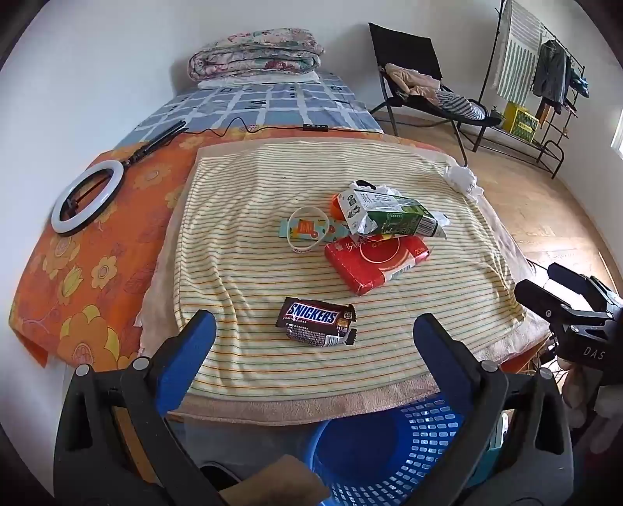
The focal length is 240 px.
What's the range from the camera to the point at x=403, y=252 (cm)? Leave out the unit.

30.7

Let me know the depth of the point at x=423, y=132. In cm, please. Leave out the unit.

151.3

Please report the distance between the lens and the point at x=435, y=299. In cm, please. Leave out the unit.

28.7

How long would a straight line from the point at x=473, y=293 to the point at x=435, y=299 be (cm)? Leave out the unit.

7.6

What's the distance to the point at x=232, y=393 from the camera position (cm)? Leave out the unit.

20.2

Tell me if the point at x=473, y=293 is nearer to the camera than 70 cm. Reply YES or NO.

YES.

